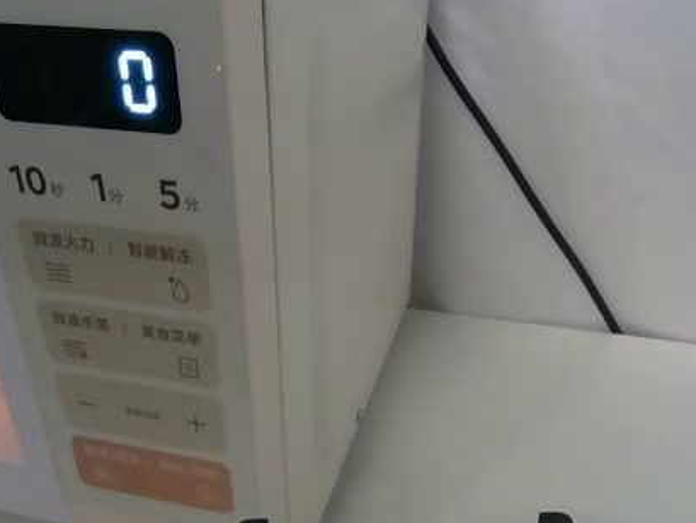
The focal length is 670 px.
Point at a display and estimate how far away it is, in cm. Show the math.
Pixel: (57, 75)
Endpoints: (78, 125), (83, 28)
Size in pixels = √((83 - 78)² + (125 - 28)²) = 97 px
Real size ≈ 2.4 cm
Depth = focal length × real size / size in pixels = 670 × 2.4 / 97 = 16.6 cm
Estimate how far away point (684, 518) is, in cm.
33.9
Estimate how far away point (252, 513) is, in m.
0.228
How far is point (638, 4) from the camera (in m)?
0.385
